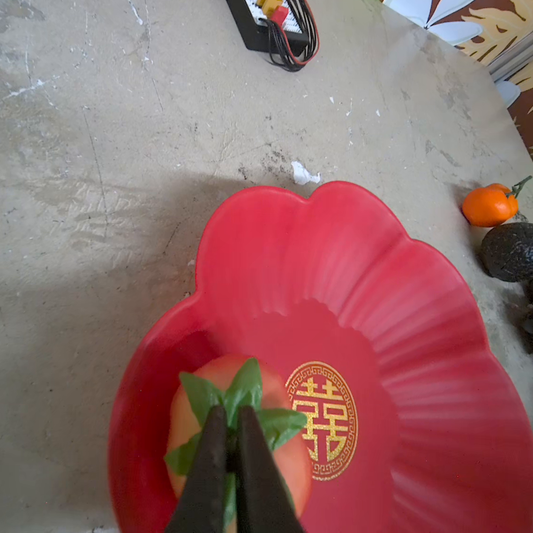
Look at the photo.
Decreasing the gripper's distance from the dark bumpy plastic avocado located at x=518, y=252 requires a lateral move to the right.
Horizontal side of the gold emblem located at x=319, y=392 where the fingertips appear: left
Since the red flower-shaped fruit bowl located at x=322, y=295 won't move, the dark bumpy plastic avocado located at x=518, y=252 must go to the left in the image to meet it.
